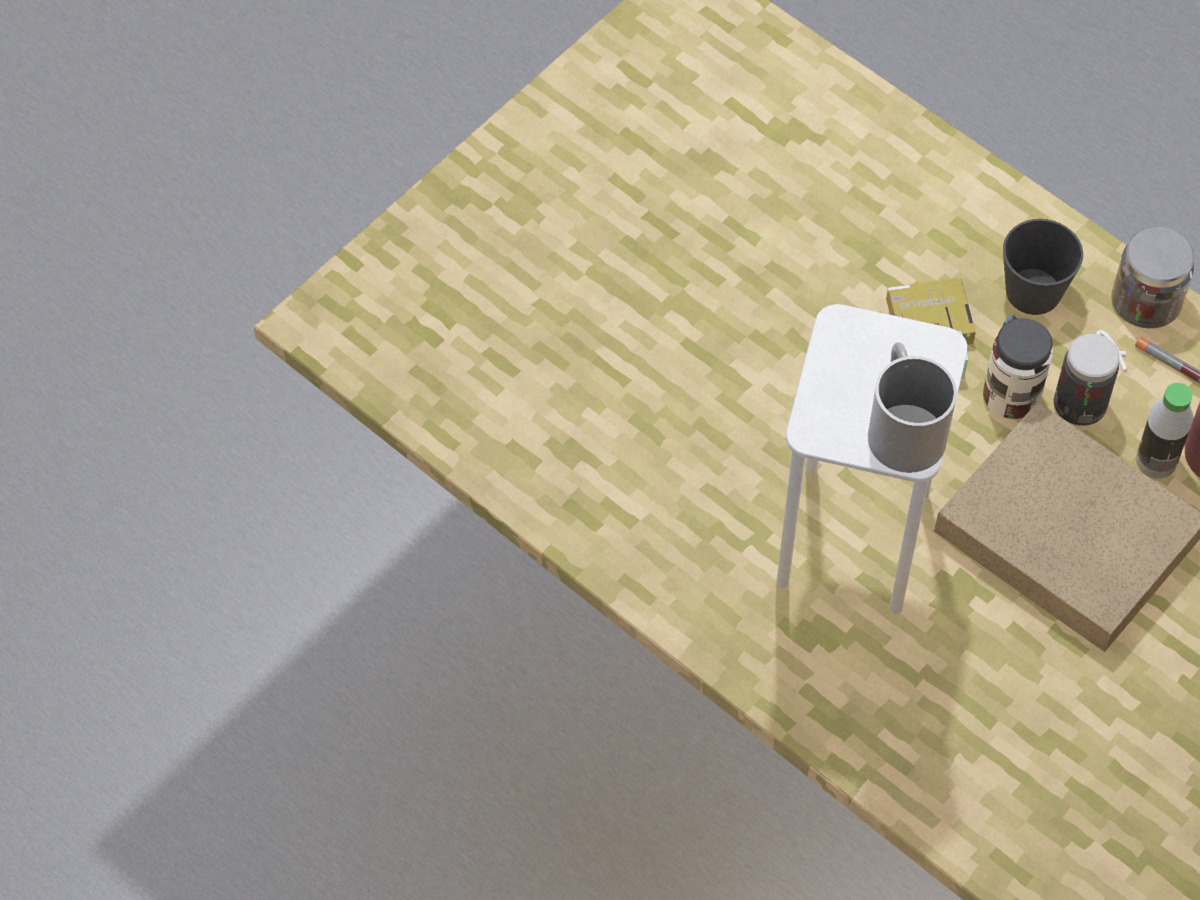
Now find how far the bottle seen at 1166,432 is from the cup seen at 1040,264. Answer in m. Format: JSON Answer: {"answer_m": 0.31}
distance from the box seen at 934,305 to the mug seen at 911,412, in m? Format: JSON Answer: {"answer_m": 0.43}
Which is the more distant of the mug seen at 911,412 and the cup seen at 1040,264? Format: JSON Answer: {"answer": "cup"}
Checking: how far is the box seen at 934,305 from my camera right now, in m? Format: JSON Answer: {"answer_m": 3.34}
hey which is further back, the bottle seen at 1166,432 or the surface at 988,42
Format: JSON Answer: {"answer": "surface at 988,42"}
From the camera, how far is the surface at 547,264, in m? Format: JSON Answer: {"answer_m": 3.40}
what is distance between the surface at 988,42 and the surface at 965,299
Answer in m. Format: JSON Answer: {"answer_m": 1.39}
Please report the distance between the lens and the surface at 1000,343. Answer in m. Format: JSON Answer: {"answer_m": 3.21}
